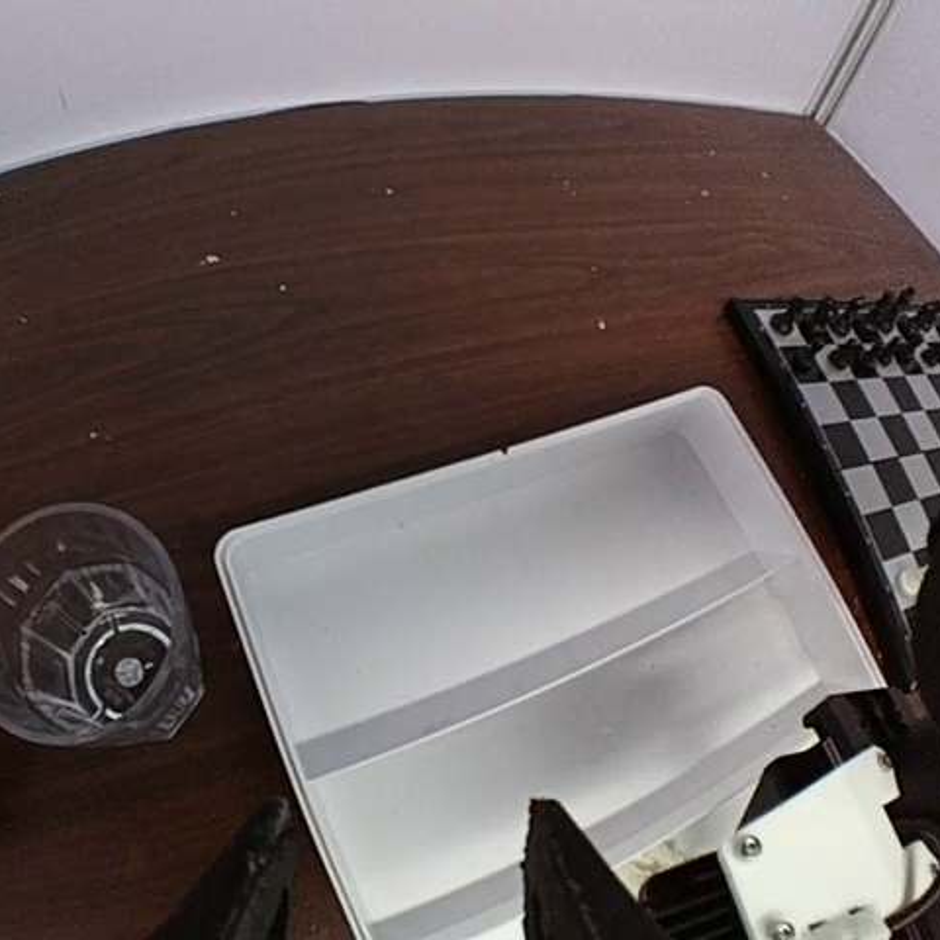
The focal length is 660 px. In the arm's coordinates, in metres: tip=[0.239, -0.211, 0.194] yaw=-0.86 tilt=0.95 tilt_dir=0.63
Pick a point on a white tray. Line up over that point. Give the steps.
White tray: pixel (594, 617)
Where the gripper would land: (360, 832)
Gap right in the image ≈ 0.109 m
Gap up in the image ≈ 0.099 m
Image right, in the arm's axes = (cos(yaw), sin(yaw)) = (cos(-0.86), sin(-0.86)) = (0.652, -0.758)
Image up, in the arm's axes = (-sin(yaw), cos(yaw)) = (0.758, 0.652)
Move = gap right · image right + gap up · image up = 0.109 · (0.652, -0.758) + 0.099 · (0.758, 0.652) = (0.146, -0.018) m
New position = tip + move = (0.239, -0.211) + (0.146, -0.018) = (0.385, -0.229) m
Distance to move = √(0.146² + (-0.018)²) = 0.147 m
Lined up before moving (within 0.02 m)? 0.147 ≥ 0.02, so no
